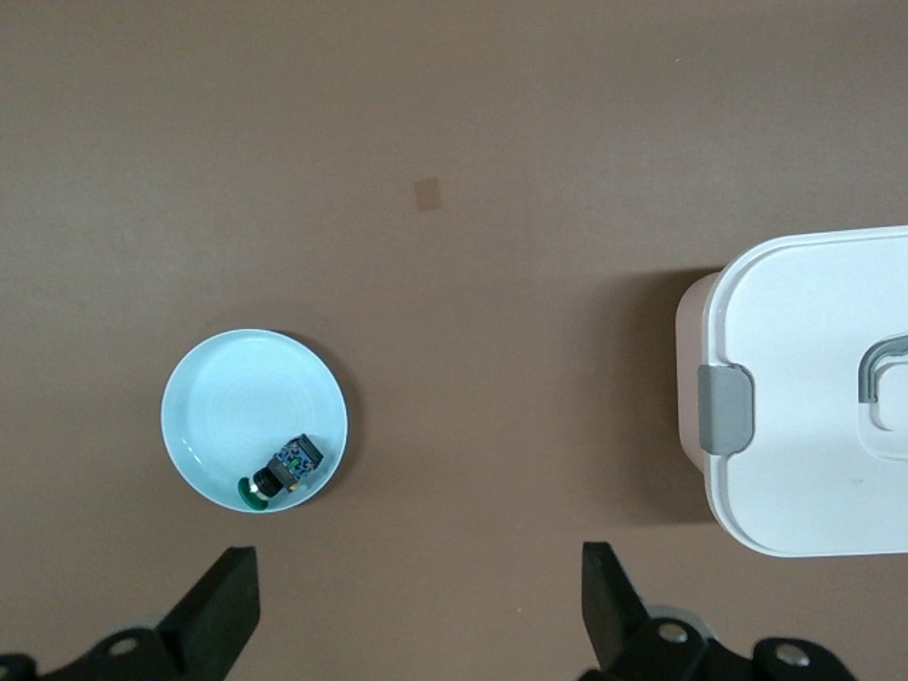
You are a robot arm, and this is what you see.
Counting only the direction the gripper points, the light blue plate at (250,389) is ahead of the jaw tips by 386 mm.
The arm's lateral step to align the jaws with the light blue plate at (250,389) is 199 mm to the left.
